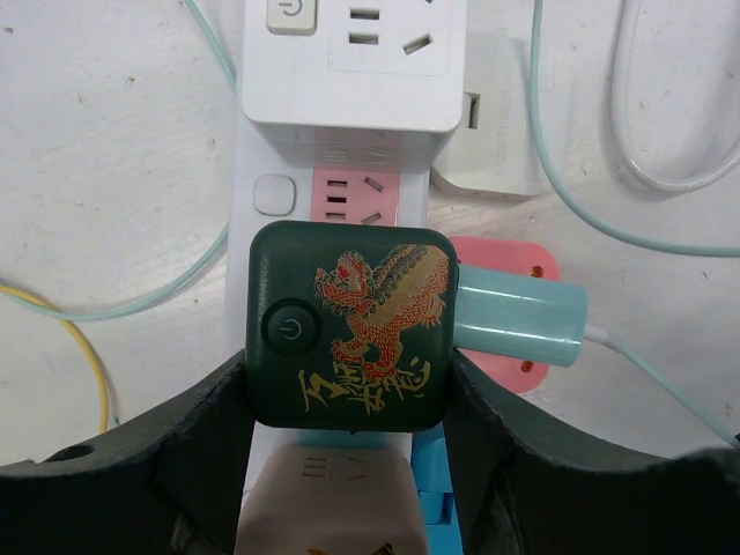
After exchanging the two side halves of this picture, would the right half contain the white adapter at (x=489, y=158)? No.
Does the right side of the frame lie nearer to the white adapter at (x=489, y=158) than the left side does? Yes.
